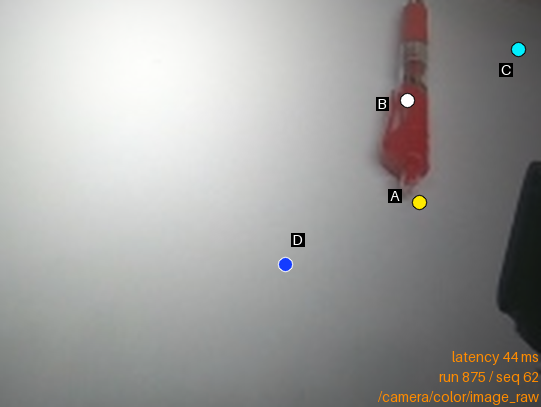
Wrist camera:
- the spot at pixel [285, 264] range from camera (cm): 20.5
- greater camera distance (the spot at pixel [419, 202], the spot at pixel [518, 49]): spot at pixel [518, 49]
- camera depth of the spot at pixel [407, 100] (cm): 26.3
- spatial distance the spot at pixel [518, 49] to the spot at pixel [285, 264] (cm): 18.4
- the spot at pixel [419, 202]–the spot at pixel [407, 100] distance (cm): 4.7
